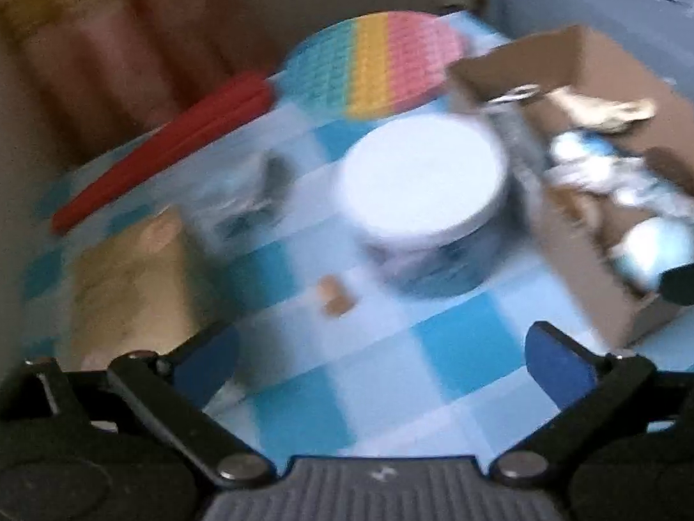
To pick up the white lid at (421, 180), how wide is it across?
Around 9.7 centimeters across.
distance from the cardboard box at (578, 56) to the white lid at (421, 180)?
Just about 21.5 centimeters.
